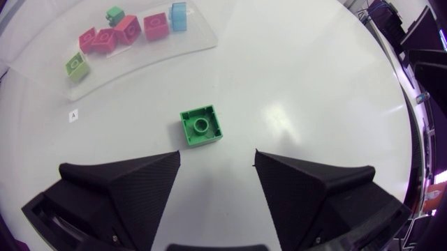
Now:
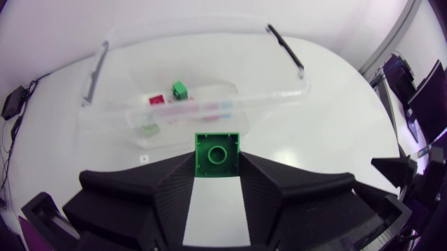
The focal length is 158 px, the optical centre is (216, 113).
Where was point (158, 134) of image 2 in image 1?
[90, 76]
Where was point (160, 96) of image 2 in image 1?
[92, 29]
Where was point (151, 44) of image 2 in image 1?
out of view
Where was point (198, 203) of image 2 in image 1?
hidden
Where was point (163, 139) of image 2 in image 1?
[95, 80]
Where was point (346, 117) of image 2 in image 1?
[344, 41]
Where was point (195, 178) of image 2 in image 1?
[139, 127]
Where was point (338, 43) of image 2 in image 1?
out of view
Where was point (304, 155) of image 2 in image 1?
[309, 76]
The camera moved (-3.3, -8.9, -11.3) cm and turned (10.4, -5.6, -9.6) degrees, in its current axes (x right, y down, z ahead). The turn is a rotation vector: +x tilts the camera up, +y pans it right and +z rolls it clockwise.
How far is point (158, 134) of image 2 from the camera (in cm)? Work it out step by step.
Same point in image 1: (90, 76)
Lens distortion: too large to triangulate
Estimated depth: about 30.0 cm
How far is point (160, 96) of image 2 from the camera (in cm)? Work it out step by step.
Same point in image 1: (92, 29)
Lens distortion: too large to triangulate
Estimated depth: about 31.8 cm
